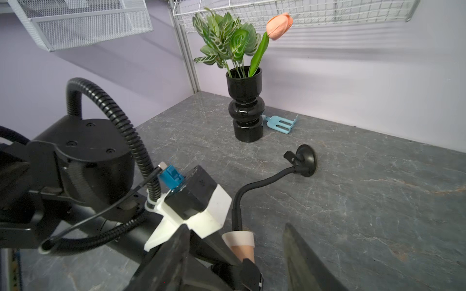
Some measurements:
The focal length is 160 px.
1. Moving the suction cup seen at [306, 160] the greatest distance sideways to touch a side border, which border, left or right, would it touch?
left
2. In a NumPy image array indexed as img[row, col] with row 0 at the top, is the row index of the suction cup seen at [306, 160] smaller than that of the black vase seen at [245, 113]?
no
